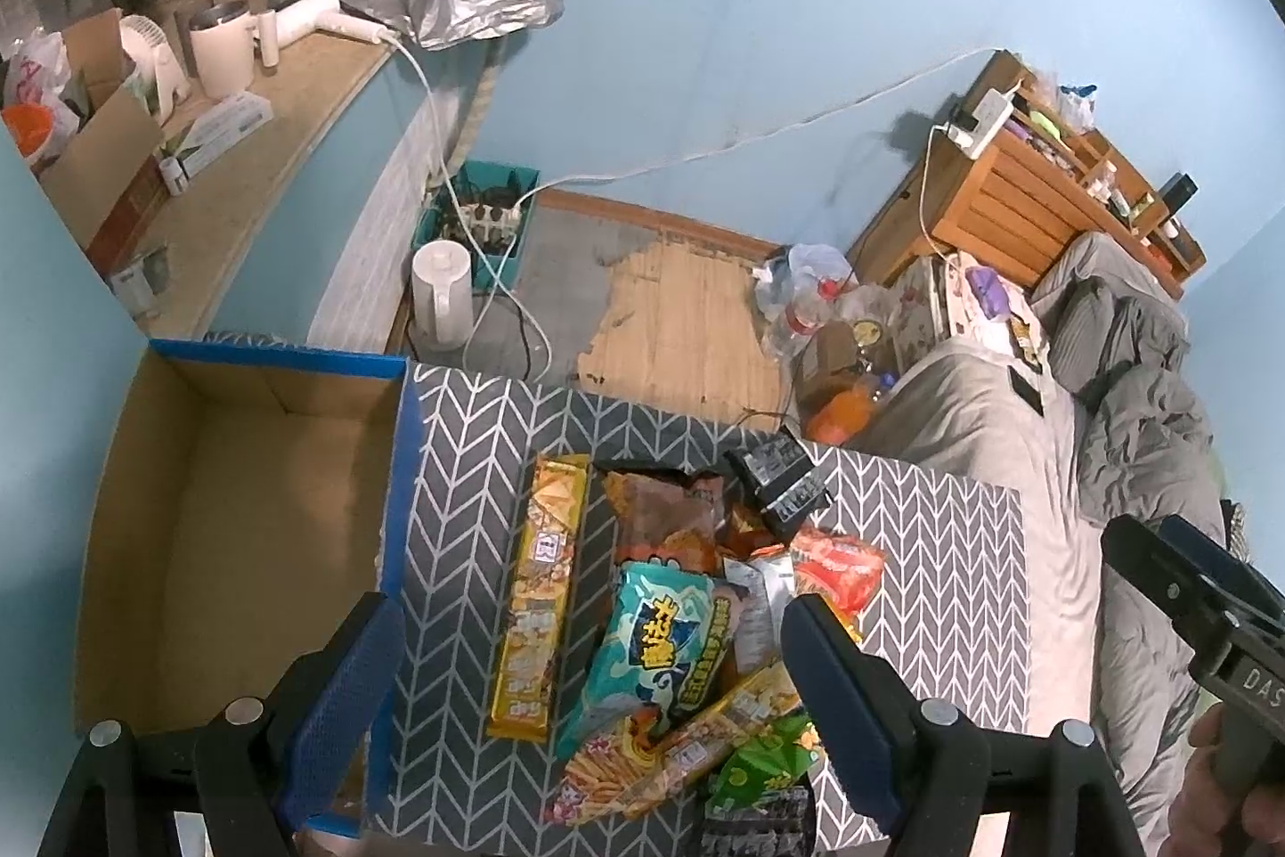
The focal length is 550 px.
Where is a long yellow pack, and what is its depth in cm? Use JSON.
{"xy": [540, 599], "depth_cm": 37.8}
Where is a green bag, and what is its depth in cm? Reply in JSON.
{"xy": [761, 766], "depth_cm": 31.6}
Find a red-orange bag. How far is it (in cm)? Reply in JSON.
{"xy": [838, 561], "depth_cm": 42.7}
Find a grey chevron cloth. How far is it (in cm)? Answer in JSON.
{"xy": [939, 561], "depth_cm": 48.0}
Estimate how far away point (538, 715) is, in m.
0.346
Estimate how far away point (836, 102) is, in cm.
100.5
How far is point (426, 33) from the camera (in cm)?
64.0
